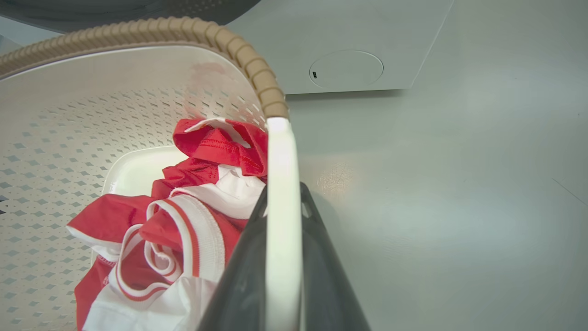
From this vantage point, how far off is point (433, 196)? It's about 21.1 centimeters away.
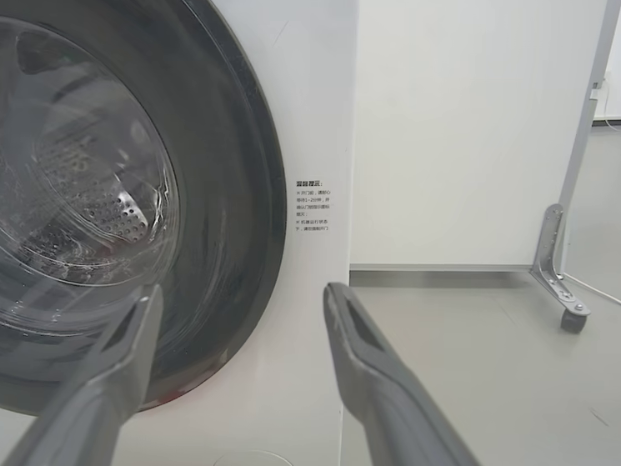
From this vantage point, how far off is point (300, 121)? It's about 35.5 centimeters away.
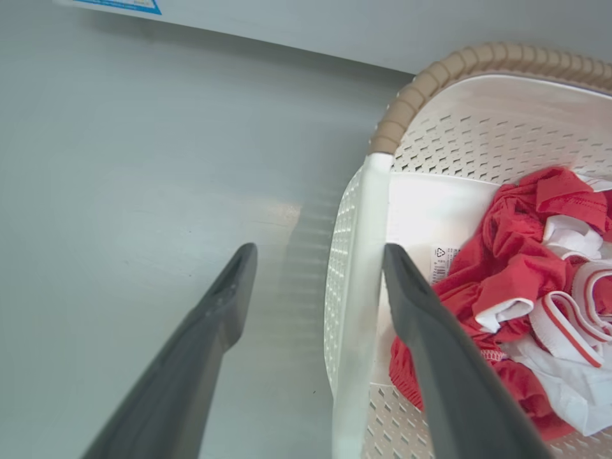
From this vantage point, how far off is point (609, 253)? It's about 22.8 centimeters away.
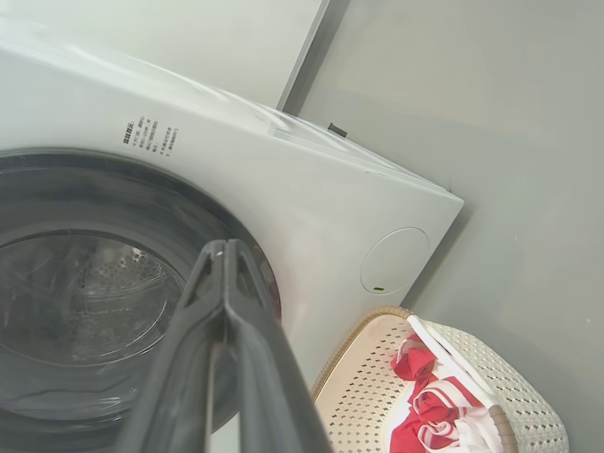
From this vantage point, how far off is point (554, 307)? It's about 45.8 centimeters away.
